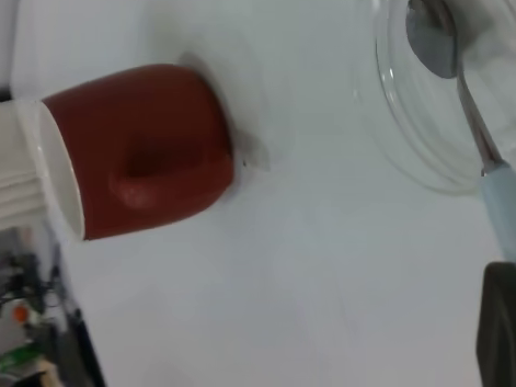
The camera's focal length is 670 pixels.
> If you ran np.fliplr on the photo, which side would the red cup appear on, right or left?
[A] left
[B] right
[B]
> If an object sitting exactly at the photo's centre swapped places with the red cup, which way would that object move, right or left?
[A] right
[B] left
[B]
